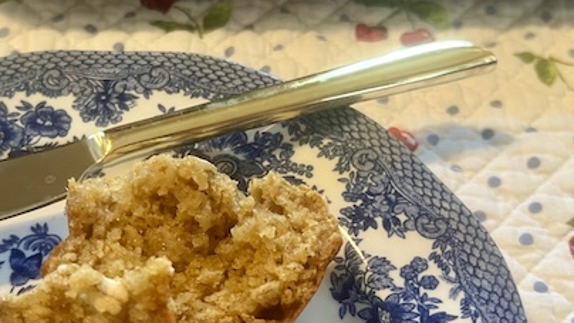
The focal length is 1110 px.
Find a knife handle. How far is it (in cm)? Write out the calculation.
Location: (301, 97)
Edges: (100, 148), (489, 51)
Size in the image = √((489 − 100)² + (148 − 51)²) = 401 px
Actual size ≈ 10.0 cm
Depth = focal length × actual size ÷ size in the image = 1110 × 10.0 ÷ 401 = 27.7 cm
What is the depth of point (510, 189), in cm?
30.1
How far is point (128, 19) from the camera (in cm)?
33.8
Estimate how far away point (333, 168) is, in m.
0.27
